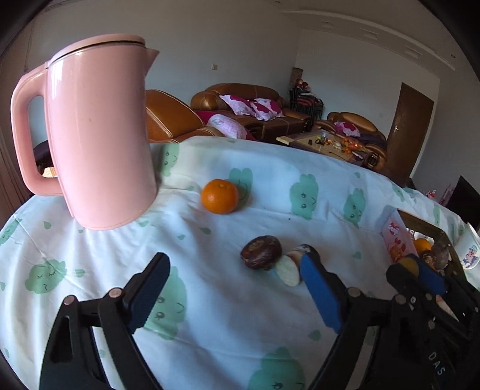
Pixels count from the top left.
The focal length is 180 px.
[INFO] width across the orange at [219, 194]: 5 cm
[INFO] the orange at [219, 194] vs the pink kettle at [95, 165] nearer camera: the pink kettle
